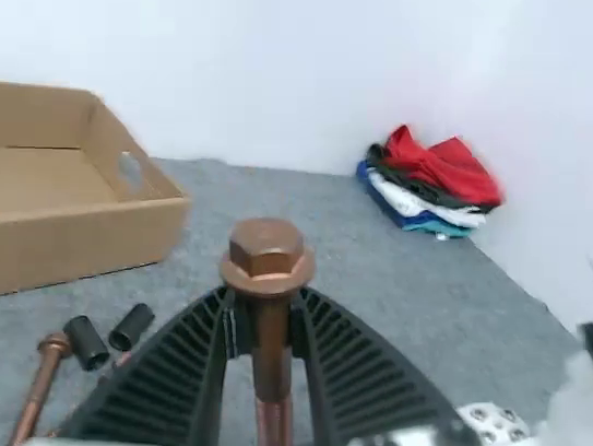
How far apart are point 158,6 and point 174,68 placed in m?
0.07

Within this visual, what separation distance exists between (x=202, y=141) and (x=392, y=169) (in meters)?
0.29

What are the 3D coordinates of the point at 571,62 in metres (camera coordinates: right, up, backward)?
(0.374, 0.218, -0.669)

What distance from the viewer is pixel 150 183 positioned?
446 millimetres

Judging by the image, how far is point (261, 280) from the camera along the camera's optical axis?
11.5cm

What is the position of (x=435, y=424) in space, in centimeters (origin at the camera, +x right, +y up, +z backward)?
(2.2, -3.1, -7.8)

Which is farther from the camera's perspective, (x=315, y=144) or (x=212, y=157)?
(x=315, y=144)

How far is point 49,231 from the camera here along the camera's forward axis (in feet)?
1.05

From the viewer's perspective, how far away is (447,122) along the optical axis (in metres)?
0.83

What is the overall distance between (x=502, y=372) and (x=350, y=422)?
0.51 meters

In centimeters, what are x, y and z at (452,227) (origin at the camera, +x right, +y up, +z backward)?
(23.6, -0.7, -74.8)

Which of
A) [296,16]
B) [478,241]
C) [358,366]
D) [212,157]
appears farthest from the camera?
[478,241]

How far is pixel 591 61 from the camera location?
2.129 feet

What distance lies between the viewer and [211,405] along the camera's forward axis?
0.09 m

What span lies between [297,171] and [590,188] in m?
0.39

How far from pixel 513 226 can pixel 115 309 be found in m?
0.59

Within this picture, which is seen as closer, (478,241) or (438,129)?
(478,241)

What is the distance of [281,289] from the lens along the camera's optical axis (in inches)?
4.52

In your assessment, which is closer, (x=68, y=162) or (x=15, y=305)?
(x=15, y=305)

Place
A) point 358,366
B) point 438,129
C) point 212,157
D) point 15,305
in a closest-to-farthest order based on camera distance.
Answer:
point 358,366, point 15,305, point 212,157, point 438,129

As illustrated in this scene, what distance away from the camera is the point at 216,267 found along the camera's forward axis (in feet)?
1.51

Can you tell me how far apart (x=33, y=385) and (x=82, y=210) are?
0.364 ft

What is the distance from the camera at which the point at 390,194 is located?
28.34 inches
